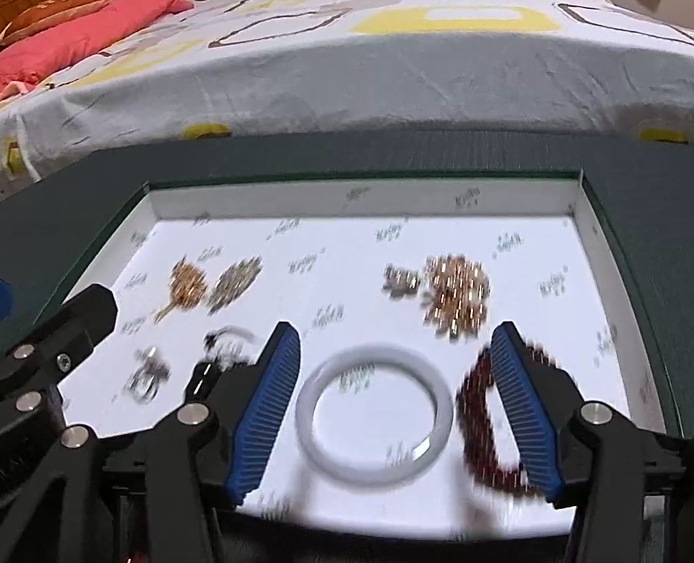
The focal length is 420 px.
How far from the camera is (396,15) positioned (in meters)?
0.494

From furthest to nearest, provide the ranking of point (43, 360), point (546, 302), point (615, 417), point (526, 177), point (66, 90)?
point (66, 90) > point (526, 177) > point (546, 302) > point (43, 360) > point (615, 417)

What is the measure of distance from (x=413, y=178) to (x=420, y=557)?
8.38 inches

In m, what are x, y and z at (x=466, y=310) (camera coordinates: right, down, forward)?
(0.061, 0.016, 0.214)

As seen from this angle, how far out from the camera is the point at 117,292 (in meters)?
0.270

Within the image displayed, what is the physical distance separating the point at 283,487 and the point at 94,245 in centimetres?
20.9

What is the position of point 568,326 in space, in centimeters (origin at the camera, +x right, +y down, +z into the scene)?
(11.1, 2.6, 19.4)

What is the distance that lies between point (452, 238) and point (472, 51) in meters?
0.255

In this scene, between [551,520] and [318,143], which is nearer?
[551,520]

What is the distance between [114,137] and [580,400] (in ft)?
2.223

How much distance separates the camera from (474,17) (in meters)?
0.438

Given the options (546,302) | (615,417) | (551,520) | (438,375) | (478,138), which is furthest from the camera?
(478,138)

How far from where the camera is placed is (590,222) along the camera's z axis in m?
0.218

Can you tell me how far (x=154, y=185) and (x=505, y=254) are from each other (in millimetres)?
264

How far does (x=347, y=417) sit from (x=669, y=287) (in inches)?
7.92

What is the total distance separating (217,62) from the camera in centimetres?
47.5

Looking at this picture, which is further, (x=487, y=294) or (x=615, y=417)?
(x=487, y=294)

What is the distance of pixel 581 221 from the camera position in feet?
0.762

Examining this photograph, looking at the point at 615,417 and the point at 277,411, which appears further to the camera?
the point at 277,411

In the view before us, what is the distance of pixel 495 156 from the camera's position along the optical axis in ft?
1.150

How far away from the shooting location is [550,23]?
0.386 meters

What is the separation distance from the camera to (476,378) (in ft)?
0.595

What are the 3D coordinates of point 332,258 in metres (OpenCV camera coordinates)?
(-0.009, -0.014, 0.261)
